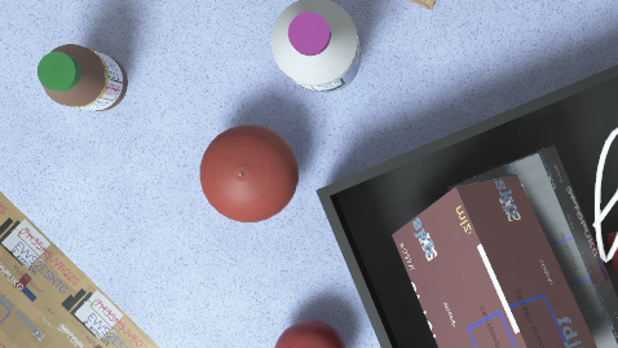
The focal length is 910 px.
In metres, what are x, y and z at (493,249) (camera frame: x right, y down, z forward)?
(0.137, 0.055, 0.668)

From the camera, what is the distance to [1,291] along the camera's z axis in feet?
4.98

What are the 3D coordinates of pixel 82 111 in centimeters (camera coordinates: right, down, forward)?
(-20.1, -5.5, 81.9)

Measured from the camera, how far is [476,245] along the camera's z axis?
2.196ft

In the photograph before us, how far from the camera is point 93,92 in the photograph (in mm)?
741

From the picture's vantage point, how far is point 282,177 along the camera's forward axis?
0.74m

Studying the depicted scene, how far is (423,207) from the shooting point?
2.592ft

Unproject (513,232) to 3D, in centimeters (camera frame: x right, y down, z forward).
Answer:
(15.6, 4.4, 68.6)

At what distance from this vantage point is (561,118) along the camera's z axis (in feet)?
2.55

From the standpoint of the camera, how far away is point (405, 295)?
79.3cm

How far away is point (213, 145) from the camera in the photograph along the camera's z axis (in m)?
0.75

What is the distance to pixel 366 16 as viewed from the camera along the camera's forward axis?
2.608ft
